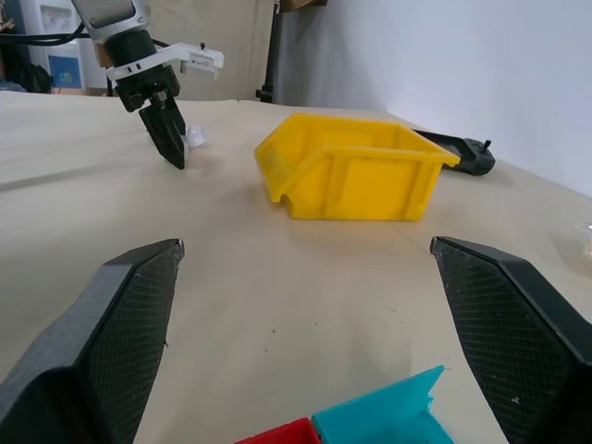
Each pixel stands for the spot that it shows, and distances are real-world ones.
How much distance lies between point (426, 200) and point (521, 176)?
0.371 metres

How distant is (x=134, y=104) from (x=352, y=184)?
243 millimetres

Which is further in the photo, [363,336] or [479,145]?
[479,145]

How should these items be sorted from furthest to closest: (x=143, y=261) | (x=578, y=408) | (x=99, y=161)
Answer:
(x=99, y=161) > (x=143, y=261) > (x=578, y=408)

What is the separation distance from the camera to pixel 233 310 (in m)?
0.249

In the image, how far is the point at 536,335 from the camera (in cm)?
6.2

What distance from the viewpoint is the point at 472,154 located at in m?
0.603

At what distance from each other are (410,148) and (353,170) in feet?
0.433

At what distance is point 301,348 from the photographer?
0.228 metres

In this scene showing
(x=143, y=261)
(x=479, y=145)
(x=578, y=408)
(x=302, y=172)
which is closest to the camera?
(x=578, y=408)

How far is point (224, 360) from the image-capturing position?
0.212 metres

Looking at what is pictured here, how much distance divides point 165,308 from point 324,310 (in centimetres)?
18.7

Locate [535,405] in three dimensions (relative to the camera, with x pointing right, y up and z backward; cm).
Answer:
(4.3, -3.2, -6.2)

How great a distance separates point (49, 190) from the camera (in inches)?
14.40

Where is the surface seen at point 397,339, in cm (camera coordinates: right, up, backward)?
(7.3, -7.9, -24.6)

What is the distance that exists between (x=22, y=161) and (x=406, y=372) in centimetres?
45.7

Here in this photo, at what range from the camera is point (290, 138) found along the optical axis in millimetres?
429

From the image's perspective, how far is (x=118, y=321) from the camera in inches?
2.54

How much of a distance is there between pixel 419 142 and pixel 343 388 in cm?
31.5

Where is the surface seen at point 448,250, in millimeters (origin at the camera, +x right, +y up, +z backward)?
(42, -7, -96)

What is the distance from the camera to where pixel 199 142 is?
1.719 feet

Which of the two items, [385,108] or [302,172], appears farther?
[385,108]
